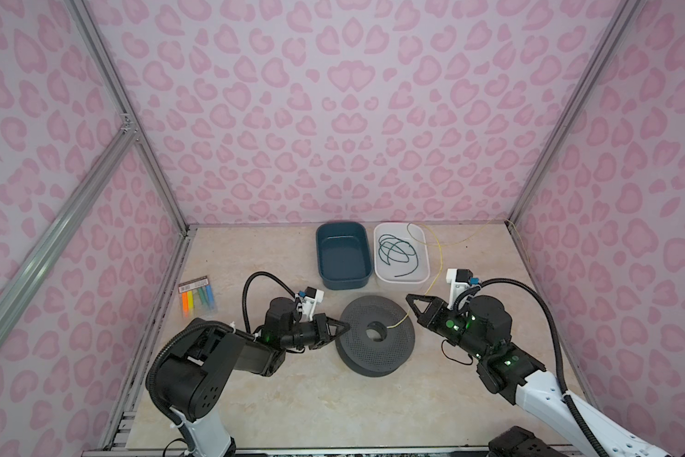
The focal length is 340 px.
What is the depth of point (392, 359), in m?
0.85
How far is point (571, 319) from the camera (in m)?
0.98
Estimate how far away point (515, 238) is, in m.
1.25
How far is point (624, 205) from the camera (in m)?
0.82
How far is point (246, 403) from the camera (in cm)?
84.7
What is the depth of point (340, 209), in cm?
122.6
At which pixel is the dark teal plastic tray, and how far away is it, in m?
(343, 247), 1.174 m
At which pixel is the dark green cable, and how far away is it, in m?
(378, 242), 1.133 m
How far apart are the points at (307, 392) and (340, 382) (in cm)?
8.8
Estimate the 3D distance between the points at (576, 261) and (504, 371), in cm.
58.5
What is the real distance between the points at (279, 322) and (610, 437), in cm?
56.0
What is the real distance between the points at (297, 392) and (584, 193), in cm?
92.3
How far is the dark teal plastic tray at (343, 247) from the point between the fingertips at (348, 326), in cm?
36.3
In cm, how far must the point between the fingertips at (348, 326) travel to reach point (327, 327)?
6.4
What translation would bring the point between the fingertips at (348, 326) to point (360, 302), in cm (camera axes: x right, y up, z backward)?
3.4, 5.7, -3.8
